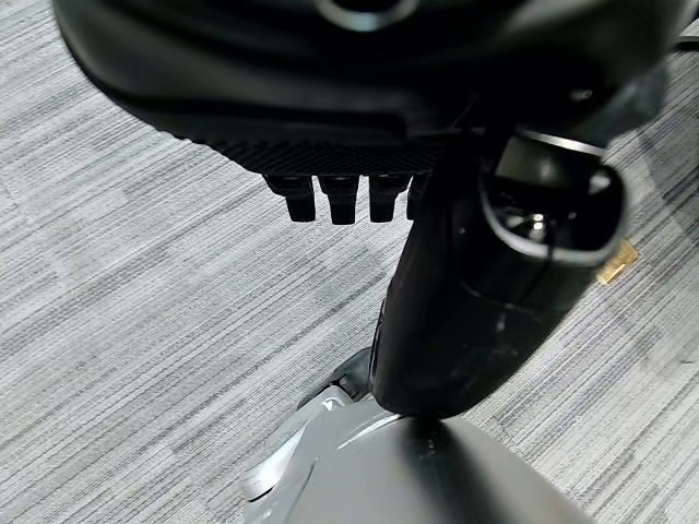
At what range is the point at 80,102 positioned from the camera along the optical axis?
643 millimetres

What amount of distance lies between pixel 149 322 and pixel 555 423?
0.77 metres

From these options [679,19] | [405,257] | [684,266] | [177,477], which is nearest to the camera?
[679,19]

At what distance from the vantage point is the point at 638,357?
66.9 centimetres

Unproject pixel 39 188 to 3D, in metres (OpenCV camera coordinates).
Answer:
(-0.602, -0.160, 0.607)

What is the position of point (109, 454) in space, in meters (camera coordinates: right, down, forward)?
(-0.421, 0.297, 0.543)

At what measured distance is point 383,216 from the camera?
147 millimetres

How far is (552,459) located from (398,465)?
2.197 feet

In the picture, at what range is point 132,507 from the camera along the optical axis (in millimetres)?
532

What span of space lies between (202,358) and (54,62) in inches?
26.26

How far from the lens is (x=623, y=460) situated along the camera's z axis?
0.62 m

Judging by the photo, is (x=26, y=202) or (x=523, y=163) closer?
(x=523, y=163)

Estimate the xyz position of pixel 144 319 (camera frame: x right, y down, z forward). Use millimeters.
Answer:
(-392, 80, 589)

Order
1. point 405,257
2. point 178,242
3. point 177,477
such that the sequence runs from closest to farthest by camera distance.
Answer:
1. point 405,257
2. point 177,477
3. point 178,242

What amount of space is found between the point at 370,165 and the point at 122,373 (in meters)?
0.68

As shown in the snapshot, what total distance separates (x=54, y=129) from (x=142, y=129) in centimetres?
16.2

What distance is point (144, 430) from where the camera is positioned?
1.824 ft

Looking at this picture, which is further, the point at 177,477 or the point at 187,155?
the point at 187,155

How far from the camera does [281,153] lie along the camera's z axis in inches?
3.03

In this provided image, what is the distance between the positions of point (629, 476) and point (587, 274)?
2.703ft

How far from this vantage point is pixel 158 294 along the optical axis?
0.60 metres

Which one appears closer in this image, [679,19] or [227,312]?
[679,19]

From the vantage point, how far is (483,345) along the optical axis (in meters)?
0.07
